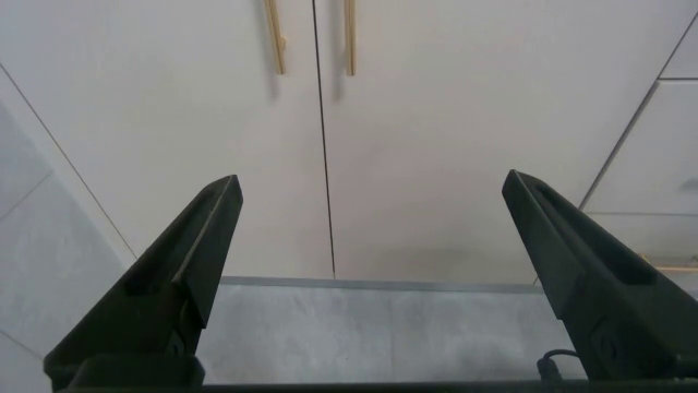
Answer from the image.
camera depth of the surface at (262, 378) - 26.3 inches.
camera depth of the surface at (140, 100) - 16.7 inches.
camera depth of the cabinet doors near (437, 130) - 17.8 inches.
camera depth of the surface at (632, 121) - 17.7 inches.
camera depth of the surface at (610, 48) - 15.0 inches.
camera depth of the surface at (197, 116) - 17.2 inches.
